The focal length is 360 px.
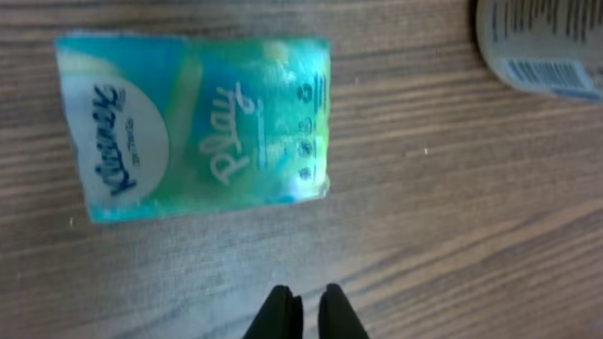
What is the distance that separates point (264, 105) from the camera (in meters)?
0.10

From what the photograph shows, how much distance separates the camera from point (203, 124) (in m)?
0.10

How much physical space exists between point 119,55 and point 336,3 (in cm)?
7.5

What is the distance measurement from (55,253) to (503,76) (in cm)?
18.5

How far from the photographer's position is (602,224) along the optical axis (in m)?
0.20

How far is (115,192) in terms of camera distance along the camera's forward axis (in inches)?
3.98

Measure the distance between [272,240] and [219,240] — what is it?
0.072 ft

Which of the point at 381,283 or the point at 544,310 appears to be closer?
the point at 381,283

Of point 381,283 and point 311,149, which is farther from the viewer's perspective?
point 381,283

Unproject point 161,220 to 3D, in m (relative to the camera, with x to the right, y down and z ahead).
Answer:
(-0.054, 0.020, 0.135)

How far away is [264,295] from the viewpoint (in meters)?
0.16

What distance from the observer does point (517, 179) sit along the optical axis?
0.17 meters

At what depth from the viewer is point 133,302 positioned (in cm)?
14.3

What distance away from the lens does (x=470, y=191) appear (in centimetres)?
16.9

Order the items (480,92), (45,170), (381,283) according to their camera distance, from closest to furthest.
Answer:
1. (45,170)
2. (480,92)
3. (381,283)

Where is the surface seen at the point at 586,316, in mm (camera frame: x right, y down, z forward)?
(183, 95, 225)

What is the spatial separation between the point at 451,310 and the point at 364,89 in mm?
133

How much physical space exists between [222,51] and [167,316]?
0.11 meters

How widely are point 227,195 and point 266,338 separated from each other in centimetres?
5.3

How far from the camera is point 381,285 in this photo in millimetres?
173

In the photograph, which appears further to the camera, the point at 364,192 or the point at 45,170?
the point at 364,192

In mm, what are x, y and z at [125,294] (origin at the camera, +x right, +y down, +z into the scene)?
(-71, 51, 141)

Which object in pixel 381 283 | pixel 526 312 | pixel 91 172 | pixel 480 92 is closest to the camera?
pixel 91 172
